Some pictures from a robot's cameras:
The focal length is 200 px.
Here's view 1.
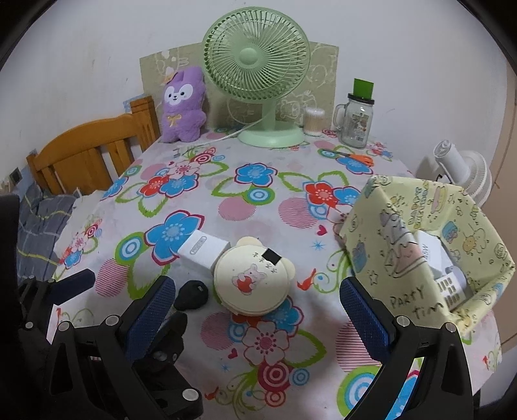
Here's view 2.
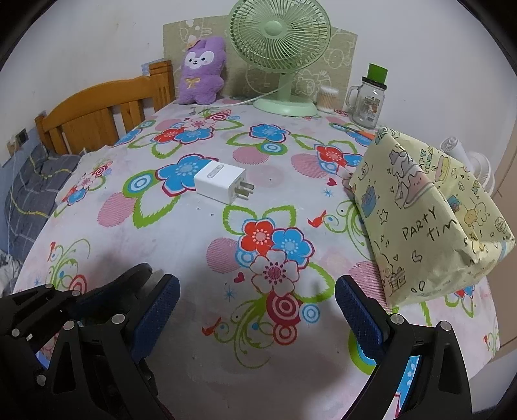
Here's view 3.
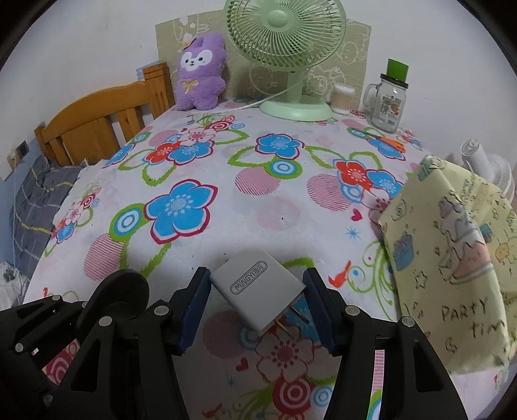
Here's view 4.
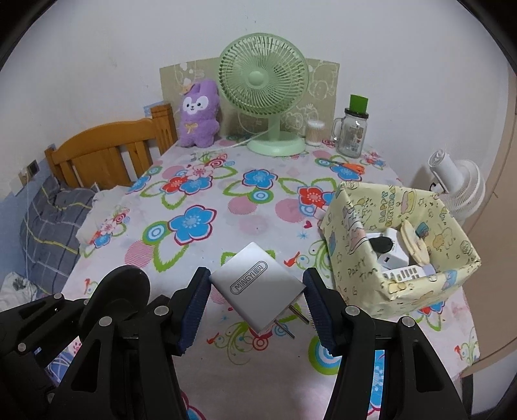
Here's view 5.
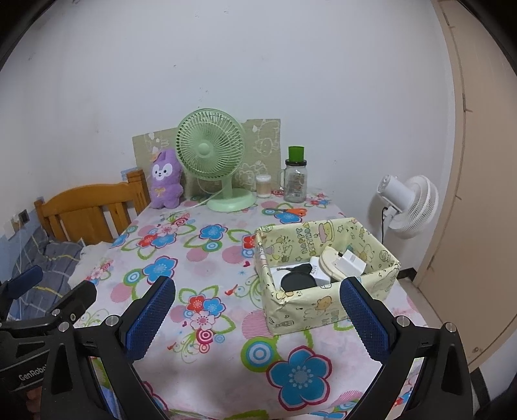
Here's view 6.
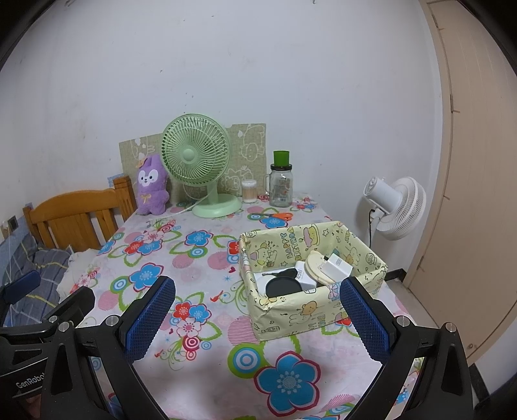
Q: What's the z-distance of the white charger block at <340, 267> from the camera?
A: About 29.6 centimetres
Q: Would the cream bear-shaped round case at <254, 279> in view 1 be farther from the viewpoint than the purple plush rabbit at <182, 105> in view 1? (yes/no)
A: No
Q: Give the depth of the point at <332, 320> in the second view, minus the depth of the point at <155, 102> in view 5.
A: -45.8 centimetres
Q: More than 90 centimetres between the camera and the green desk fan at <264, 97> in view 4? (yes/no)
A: No
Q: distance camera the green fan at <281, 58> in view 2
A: About 29.9 centimetres
